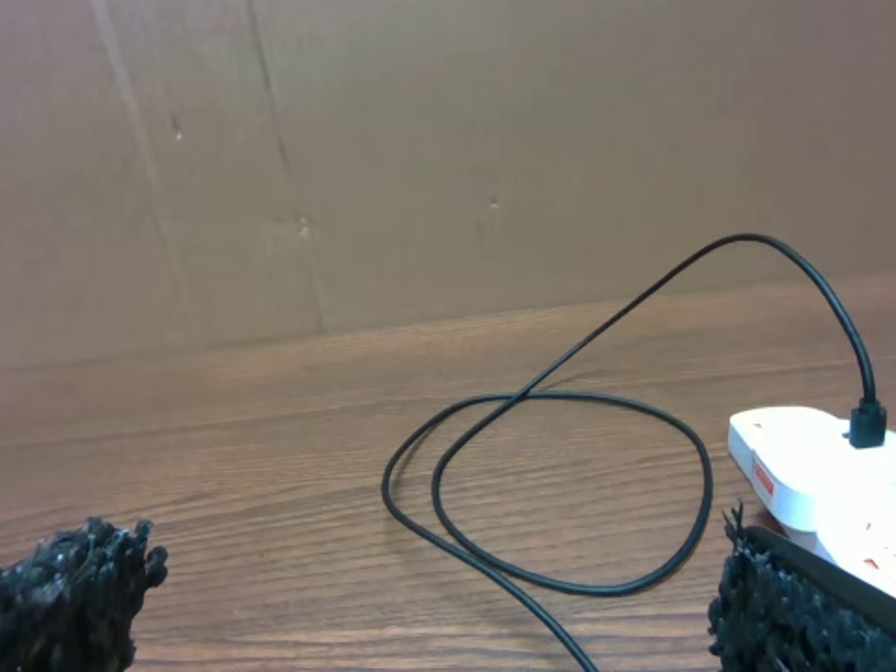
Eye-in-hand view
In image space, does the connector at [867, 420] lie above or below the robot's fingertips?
Above.
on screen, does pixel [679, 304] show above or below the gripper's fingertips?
Above.
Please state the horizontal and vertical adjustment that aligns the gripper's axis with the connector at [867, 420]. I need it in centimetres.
Right: 20.2 cm; down: 8.4 cm.
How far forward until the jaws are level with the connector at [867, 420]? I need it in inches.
6.7 in.
